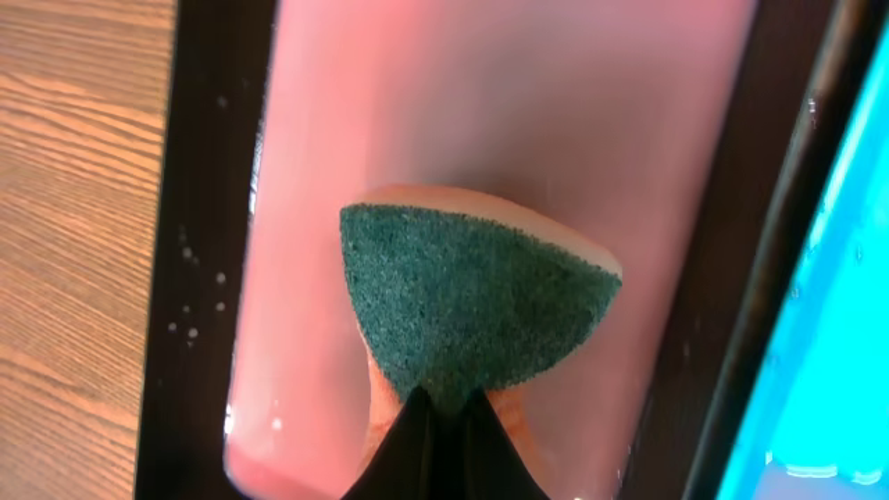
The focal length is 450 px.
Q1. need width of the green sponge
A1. 4.9cm

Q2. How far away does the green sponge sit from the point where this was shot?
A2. 8.7cm

